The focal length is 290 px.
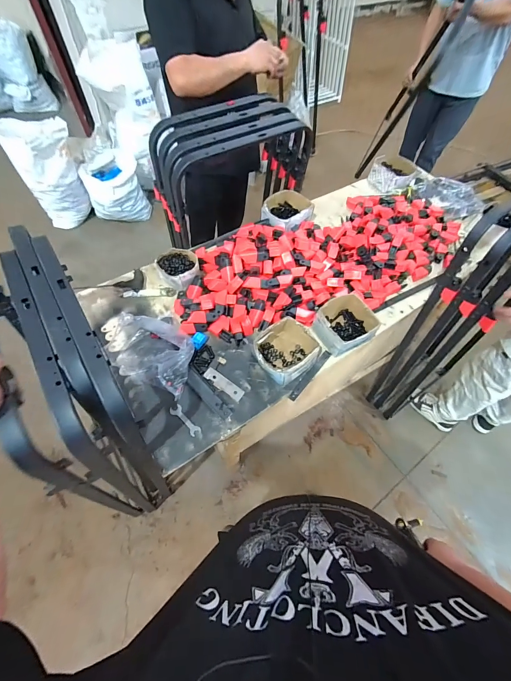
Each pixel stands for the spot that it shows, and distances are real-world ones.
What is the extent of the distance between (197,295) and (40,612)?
139.2 centimetres

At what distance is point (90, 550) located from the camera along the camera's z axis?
48.84 inches

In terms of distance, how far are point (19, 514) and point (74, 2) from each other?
113.13 inches

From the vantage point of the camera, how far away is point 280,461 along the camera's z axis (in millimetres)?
1420

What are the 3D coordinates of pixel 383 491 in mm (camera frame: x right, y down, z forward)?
(594, 702, 1367)

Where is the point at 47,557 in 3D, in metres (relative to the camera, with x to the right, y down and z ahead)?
(-0.853, 0.888, 1.233)

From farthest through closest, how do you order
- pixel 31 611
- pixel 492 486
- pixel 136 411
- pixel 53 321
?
1. pixel 492 486
2. pixel 31 611
3. pixel 136 411
4. pixel 53 321

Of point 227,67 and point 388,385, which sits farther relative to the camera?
point 388,385

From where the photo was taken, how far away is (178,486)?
135.6 centimetres

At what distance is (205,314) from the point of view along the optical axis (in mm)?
838

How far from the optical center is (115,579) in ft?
3.96

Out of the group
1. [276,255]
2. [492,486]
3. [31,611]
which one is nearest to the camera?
[276,255]

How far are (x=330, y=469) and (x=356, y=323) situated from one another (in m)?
0.86

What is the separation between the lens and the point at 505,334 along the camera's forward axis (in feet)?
3.70

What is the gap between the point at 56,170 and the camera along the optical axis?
186.1 centimetres

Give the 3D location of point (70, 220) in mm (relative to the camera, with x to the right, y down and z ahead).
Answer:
(-1323, -861, 2115)

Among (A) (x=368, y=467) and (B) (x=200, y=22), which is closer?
(B) (x=200, y=22)

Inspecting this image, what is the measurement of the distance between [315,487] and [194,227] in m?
1.47

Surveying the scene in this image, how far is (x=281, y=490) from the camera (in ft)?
4.51

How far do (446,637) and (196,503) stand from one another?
130.8 centimetres

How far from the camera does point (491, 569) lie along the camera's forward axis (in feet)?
4.18

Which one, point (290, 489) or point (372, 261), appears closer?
point (372, 261)

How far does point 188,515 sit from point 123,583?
32.8 centimetres
